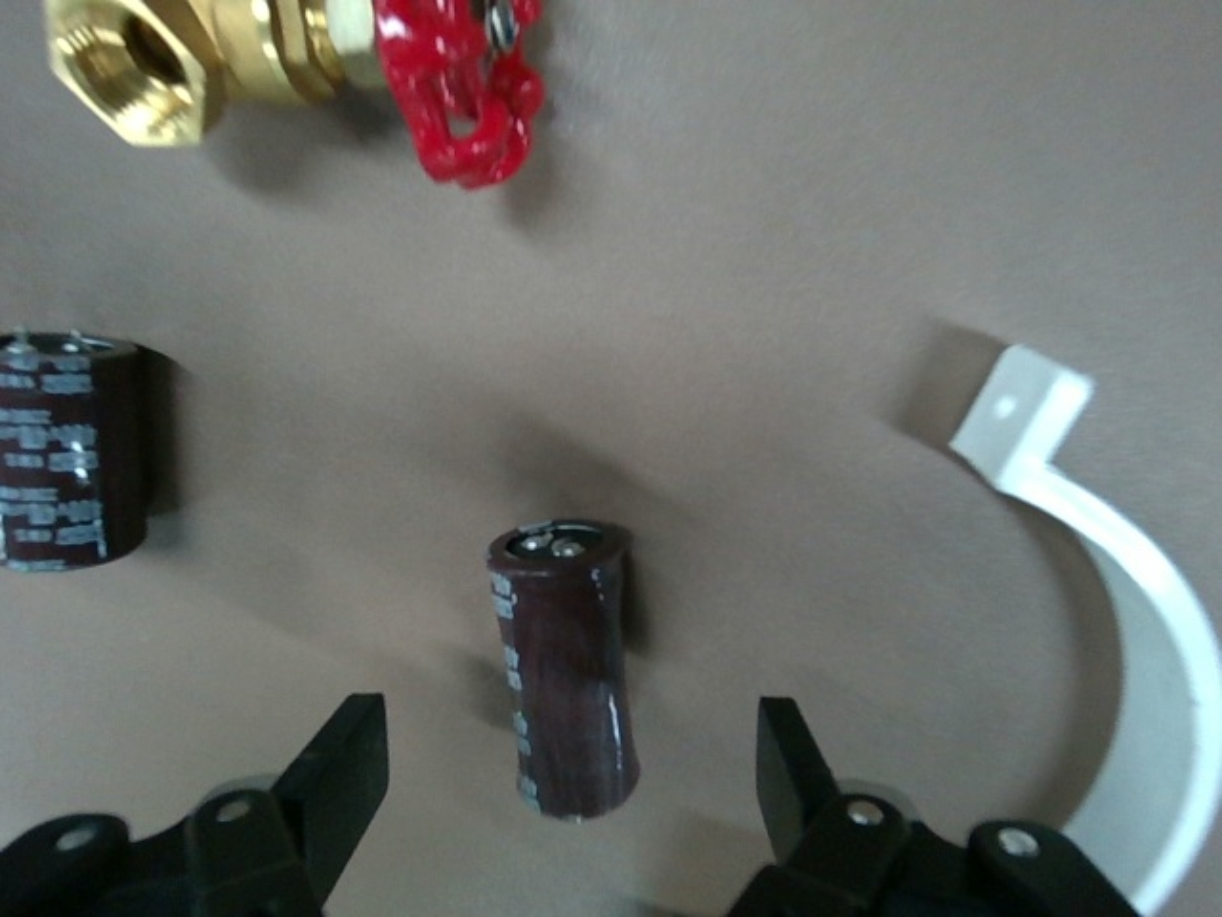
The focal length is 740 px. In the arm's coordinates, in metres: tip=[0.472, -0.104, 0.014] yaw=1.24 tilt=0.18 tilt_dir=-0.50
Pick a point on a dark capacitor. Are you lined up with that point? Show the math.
Dark capacitor: pixel (562, 671)
Spot straight below the gripper: (570, 746)
Error right in the picture ~ 0.000 m
Error up in the picture ~ 0.020 m
Picture right, in the arm's axes = (cos(yaw), sin(yaw)) = (cos(1.24), sin(1.24)) = (0.325, 0.946)
Picture up, in the arm's axes = (-sin(yaw), cos(yaw)) = (-0.946, 0.325)
Move = error right * picture right + error up * picture up = 0.000 * (0.325, 0.946) + 0.020 * (-0.946, 0.325) = (-0.019, 0.007) m
Goal = tip + move = (0.472, -0.104) + (-0.019, 0.007) = (0.453, -0.097) m
Length of the move = sqrt((-0.019)**2 + 0.007**2) = 0.02025 m
Lined up (within 0.02 m)? 0.02025 >= 0.02, so no
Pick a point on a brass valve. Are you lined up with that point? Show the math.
Brass valve: pixel (285, 58)
Spot straight below the gripper: (570, 746)
Error right in the picture ~ -0.041 m
Error up in the picture ~ 0.137 m
Picture right, in the arm's axes = (cos(yaw), sin(yaw)) = (cos(1.24), sin(1.24)) = (0.325, 0.946)
Picture up, in the arm's axes = (-sin(yaw), cos(yaw)) = (-0.946, 0.325)
Move = error right * picture right + error up * picture up = -0.041 * (0.325, 0.946) + 0.137 * (-0.946, 0.325) = (-0.143, 0.006) m
Goal = tip + move = (0.472, -0.104) + (-0.143, 0.006) = (0.329, -0.098) m
Length of the move = sqrt((-0.143)**2 + 0.006**2) = 0.143 m
Lined up (within 0.02 m)? 0.143 >= 0.02, so no
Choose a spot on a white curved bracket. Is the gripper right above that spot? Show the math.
White curved bracket: pixel (1127, 574)
Spot straight below the gripper: (570, 746)
Error right in the picture ~ 0.115 m
Error up in the picture ~ 0.041 m
Picture right, in the arm's axes = (cos(yaw), sin(yaw)) = (cos(1.24), sin(1.24)) = (0.325, 0.946)
Picture up, in the arm's axes = (-sin(yaw), cos(yaw)) = (-0.946, 0.325)
Move = error right * picture right + error up * picture up = 0.115 * (0.325, 0.946) + 0.041 * (-0.946, 0.325) = (-0.001, 0.122) m
Goal = tip + move = (0.472, -0.104) + (-0.001, 0.122) = (0.471, 0.018) m
Length of the move = sqrt((-0.001)**2 + 0.122**2) = 0.122 m
Lined up (within 0.02 m)? 0.122 >= 0.02, so no
